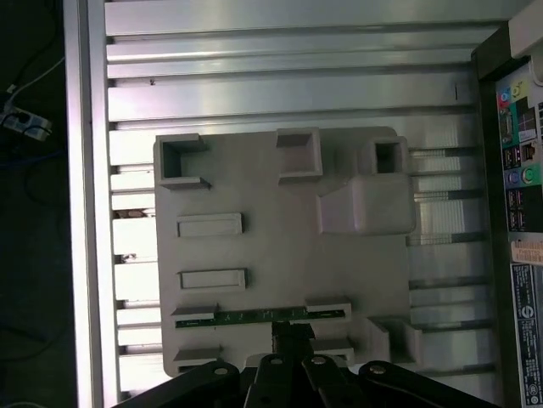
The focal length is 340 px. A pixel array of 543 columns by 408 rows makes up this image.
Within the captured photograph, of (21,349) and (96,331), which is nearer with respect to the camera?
(96,331)

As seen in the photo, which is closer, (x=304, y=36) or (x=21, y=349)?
(x=304, y=36)

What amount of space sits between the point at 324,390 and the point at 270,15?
315 millimetres

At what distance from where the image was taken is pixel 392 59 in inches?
12.22

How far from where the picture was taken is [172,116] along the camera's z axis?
0.304 meters

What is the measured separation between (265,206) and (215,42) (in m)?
0.159

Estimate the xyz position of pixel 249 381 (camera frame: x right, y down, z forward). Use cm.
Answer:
(-0.7, 5.8, 11.3)

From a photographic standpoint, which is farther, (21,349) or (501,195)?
(21,349)

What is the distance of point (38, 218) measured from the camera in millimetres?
1110

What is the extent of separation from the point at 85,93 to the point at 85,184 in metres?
0.083

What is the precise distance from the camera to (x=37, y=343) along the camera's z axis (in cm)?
109.4

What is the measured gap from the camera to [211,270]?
0.932 ft

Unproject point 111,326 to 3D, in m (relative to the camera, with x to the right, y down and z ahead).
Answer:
(-0.140, 0.104, 0.294)

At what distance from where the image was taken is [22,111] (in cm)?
110.5

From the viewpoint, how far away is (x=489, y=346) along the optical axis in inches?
11.84

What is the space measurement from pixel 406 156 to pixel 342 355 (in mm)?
167

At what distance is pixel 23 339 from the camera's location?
1094mm
